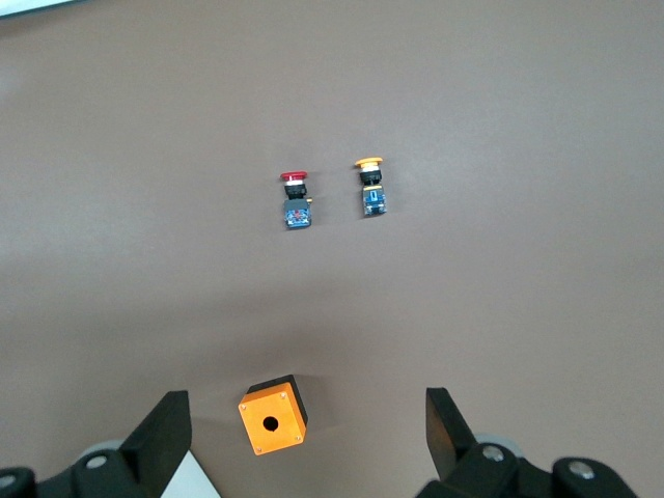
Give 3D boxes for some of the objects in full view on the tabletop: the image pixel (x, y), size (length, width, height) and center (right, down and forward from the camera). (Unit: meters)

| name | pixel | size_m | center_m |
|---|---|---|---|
| blue toy with yellow top | [372, 193] | [0.078, 0.032, 0.034] | [0.055, -0.087, 0.566] |
| orange box | [273, 414] | [0.086, 0.082, 0.063] | [-0.080, 0.235, 0.585] |
| blue toy with red top | [297, 208] | [0.078, 0.036, 0.026] | [-0.049, -0.070, 0.577] |

